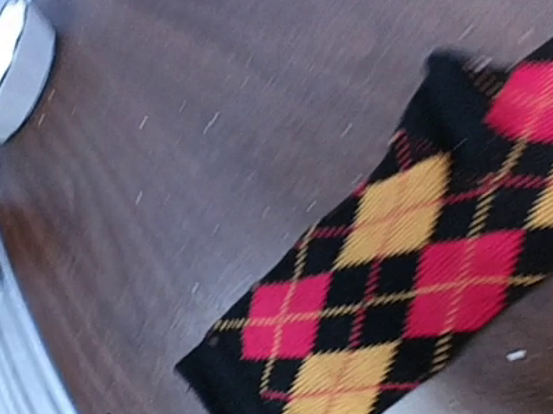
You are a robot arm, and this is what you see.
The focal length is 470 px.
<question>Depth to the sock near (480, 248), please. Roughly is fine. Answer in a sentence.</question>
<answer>The scene depth at the sock near (480, 248) is 15 centimetres.</answer>
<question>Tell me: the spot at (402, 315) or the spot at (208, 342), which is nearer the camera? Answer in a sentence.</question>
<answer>Between the spot at (208, 342) and the spot at (402, 315), the nearer to the camera turns out to be the spot at (402, 315).</answer>
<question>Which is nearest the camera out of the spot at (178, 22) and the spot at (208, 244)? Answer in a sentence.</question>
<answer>Comparing the spot at (178, 22) and the spot at (208, 244), the smaller distance from the camera belongs to the spot at (208, 244).</answer>
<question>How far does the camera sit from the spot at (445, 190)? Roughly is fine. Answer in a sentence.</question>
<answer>The distance from the camera to the spot at (445, 190) is 17 centimetres.</answer>
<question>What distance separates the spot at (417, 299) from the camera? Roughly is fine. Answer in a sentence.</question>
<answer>The range from the camera to the spot at (417, 299) is 16 centimetres.</answer>
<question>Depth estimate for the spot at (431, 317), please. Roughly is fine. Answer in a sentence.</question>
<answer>The spot at (431, 317) has a depth from the camera of 16 centimetres.</answer>
